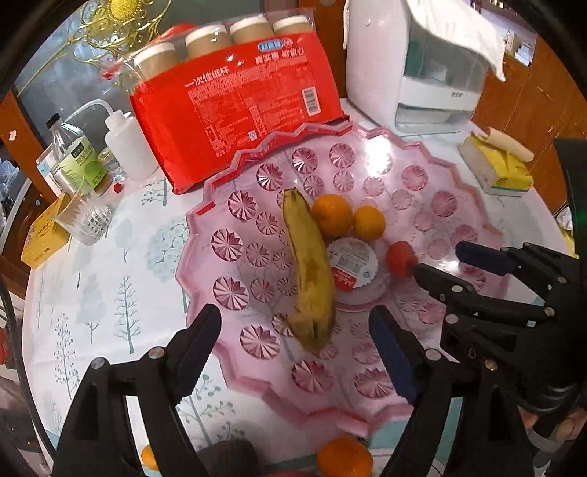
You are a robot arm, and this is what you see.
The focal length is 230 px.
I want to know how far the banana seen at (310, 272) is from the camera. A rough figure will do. It's about 17 cm away.
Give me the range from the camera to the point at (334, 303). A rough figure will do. Looks like 15 cm.
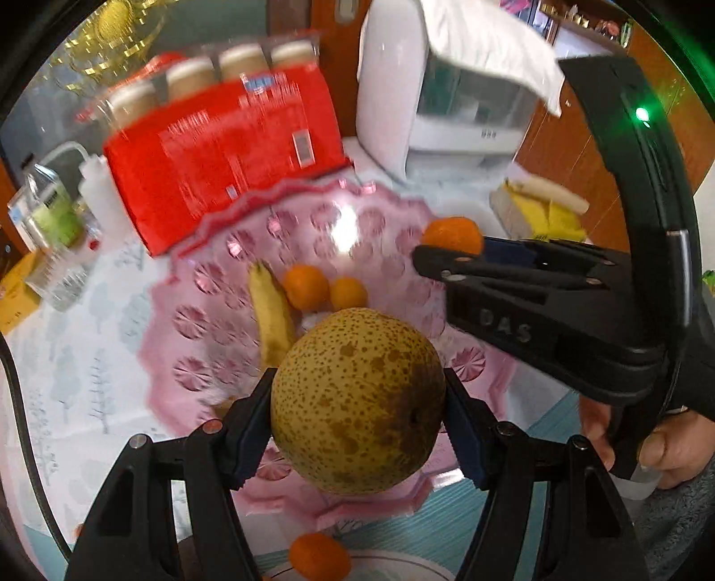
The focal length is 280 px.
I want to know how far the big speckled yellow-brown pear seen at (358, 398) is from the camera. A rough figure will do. It's about 7 cm away.
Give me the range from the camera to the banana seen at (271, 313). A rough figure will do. Looks like 20 cm.
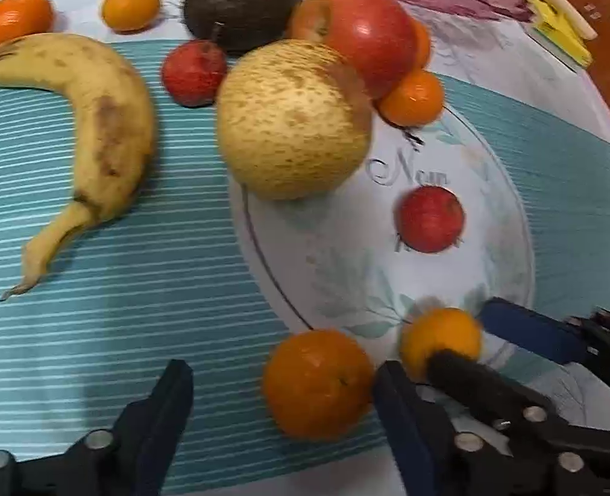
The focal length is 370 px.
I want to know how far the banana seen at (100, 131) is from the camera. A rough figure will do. It's about 12 cm away.
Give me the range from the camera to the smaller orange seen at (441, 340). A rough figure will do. Looks like 14 cm.
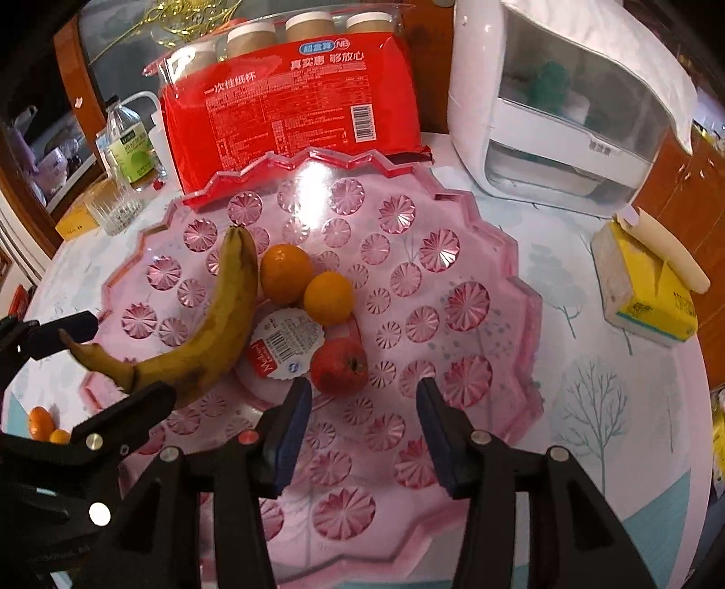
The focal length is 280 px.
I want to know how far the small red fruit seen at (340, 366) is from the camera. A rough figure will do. It's about 14 cm away.
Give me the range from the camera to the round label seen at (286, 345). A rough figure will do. Looks like 18 cm.
